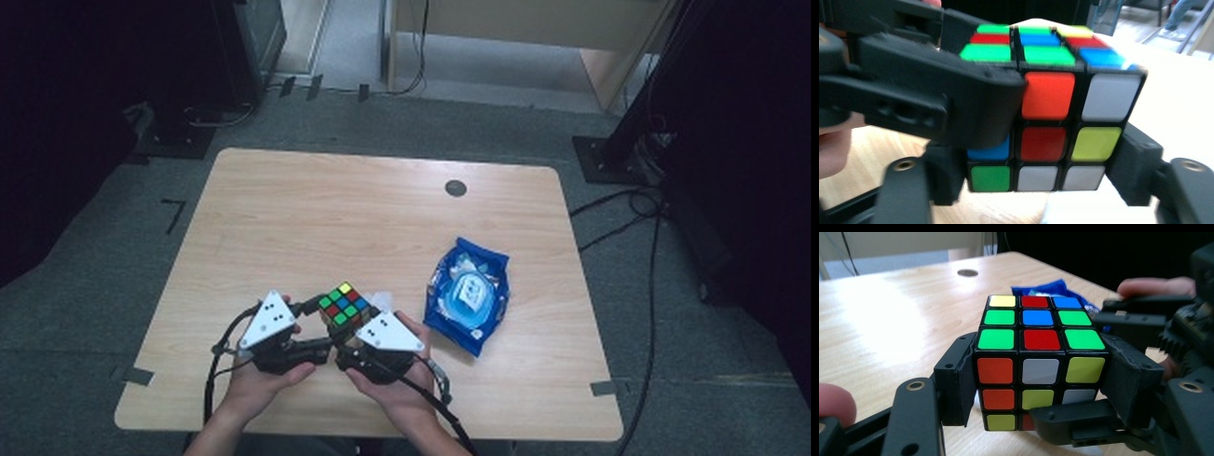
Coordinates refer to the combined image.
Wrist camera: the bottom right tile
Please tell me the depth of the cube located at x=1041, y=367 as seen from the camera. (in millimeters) 81 mm
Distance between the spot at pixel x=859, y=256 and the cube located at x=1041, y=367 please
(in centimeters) 161.2 cm
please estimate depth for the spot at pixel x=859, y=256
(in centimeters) 123.8 cm
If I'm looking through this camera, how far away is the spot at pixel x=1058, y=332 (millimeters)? 88 mm
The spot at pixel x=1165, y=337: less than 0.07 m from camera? nope
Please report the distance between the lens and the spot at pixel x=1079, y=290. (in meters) 0.482 m
